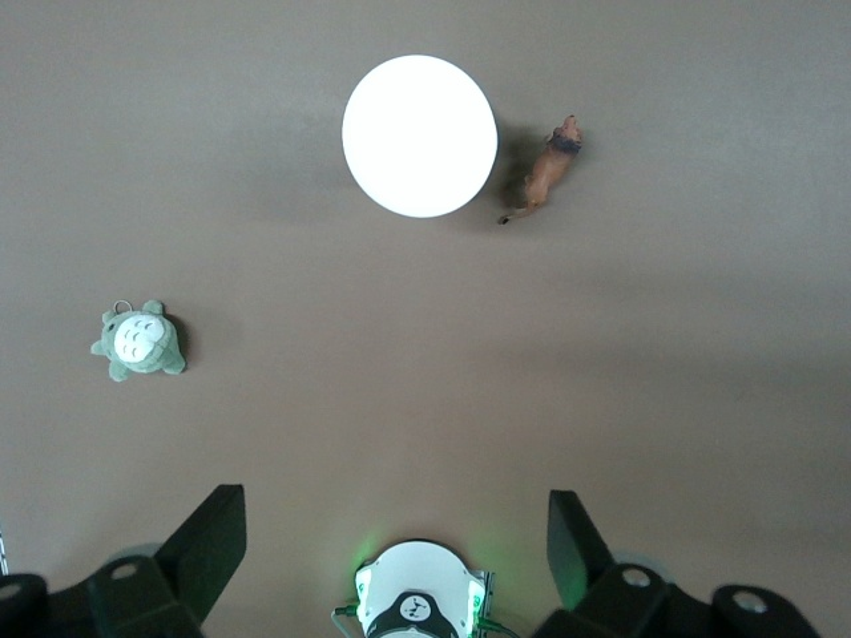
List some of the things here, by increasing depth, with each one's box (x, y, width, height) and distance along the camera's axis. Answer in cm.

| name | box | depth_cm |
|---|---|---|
| round white lamp | [342, 54, 155, 164] | 38.1 |
| brown animal figurine | [499, 116, 83, 109] | 51.9 |
| green plush toy | [90, 300, 96, 81] | 62.0 |

